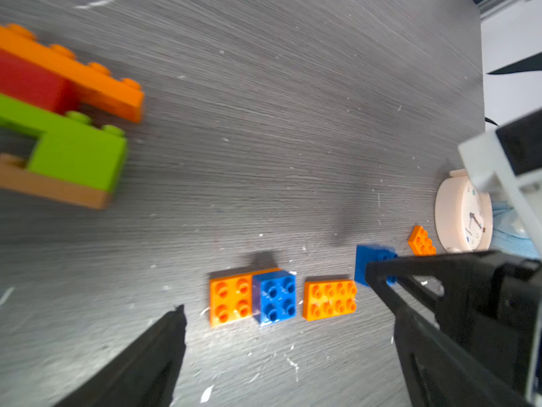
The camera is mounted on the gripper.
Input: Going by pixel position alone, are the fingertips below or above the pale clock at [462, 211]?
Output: below
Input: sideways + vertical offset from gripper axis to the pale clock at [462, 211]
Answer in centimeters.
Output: 27.1 to the right, 8.8 down
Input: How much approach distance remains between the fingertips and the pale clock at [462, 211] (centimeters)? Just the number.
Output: 23.6
